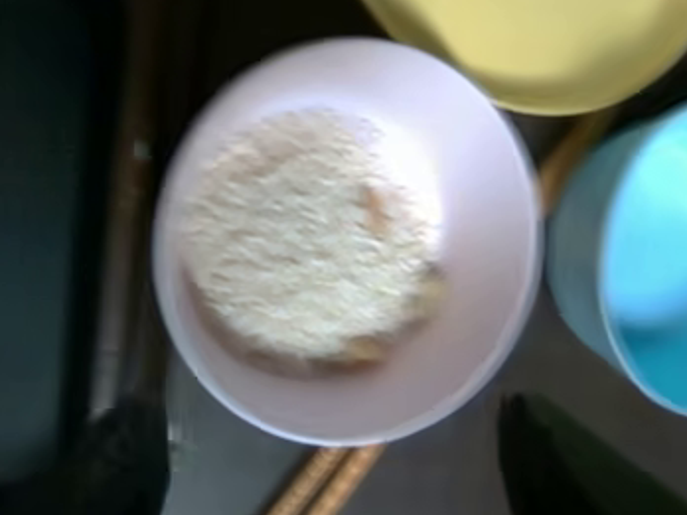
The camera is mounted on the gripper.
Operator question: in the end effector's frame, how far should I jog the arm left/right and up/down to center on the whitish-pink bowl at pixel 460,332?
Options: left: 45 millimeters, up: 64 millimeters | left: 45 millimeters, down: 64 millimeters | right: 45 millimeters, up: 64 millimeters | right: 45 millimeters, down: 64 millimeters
right: 45 millimeters, down: 64 millimeters
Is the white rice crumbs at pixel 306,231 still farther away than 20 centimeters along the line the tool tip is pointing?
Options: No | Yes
No
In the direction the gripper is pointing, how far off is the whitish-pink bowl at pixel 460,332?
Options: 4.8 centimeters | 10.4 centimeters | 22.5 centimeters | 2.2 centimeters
10.4 centimeters
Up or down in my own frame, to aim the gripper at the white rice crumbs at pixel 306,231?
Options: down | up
down
